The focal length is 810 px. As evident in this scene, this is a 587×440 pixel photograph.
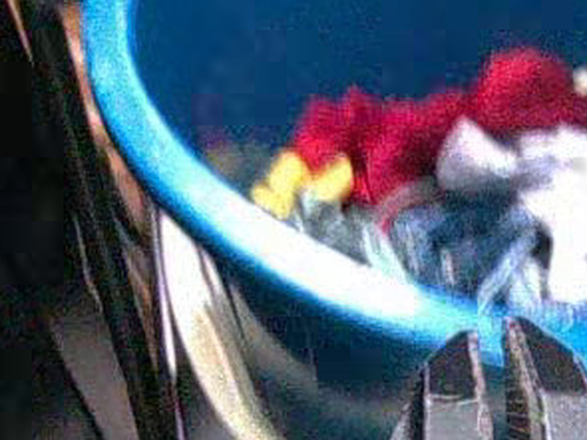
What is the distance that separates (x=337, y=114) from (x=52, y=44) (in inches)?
6.18

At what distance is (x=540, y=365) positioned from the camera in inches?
3.50

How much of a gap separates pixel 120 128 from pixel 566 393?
15.4 cm

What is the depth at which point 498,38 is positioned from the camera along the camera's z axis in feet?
1.40

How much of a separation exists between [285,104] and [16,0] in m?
0.15

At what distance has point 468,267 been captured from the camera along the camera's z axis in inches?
13.37

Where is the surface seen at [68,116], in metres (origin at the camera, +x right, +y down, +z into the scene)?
(-0.123, -0.056, 0.464)

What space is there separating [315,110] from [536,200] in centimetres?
13.2

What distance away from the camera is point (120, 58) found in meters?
0.23

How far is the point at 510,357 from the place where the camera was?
0.311ft

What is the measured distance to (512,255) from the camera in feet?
1.06

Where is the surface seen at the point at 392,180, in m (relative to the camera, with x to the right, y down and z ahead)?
(0.048, -0.019, 0.383)

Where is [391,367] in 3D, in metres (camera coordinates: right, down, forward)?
(0.022, 0.034, 0.181)

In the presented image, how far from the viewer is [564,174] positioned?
1.114ft

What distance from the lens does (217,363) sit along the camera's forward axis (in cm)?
31.2

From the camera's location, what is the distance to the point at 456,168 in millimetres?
359
